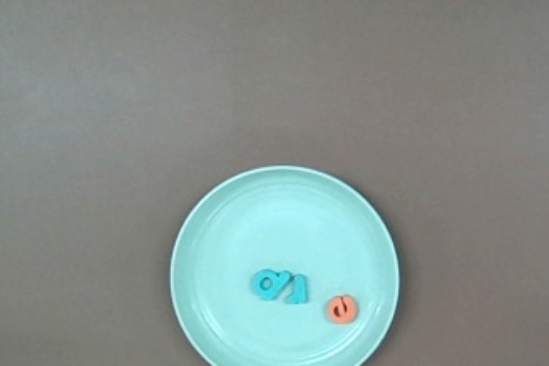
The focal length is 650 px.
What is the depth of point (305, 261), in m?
0.579
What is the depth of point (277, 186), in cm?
56.7
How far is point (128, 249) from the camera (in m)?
0.586
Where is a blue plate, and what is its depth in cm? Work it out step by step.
Pixel: (283, 219)
Edges: (171, 278), (399, 278)
Size in the image = 399 - 171 = 228 px
Actual size: about 19.9 cm
Depth = focal length * actual size / size in the image = 650 * 19.9 / 228 = 56.7 cm
